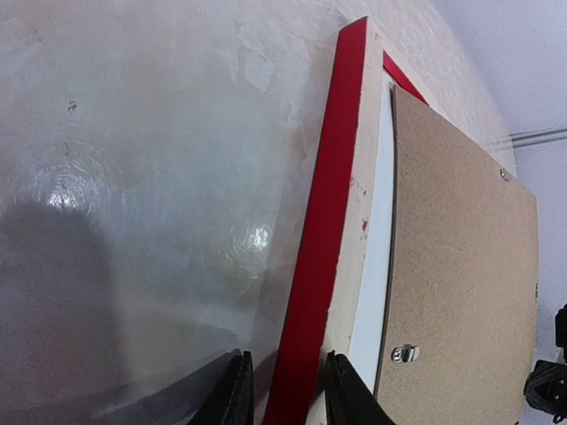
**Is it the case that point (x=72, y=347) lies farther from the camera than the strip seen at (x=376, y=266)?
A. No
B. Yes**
A

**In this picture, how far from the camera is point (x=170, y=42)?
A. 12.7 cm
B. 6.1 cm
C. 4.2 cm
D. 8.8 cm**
D

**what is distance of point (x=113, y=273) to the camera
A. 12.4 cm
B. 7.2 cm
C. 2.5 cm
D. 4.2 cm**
B

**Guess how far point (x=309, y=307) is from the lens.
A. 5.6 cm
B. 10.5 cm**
B

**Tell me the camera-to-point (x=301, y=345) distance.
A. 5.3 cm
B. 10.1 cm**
B

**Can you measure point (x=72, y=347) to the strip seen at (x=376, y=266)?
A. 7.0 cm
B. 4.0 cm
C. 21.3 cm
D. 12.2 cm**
D

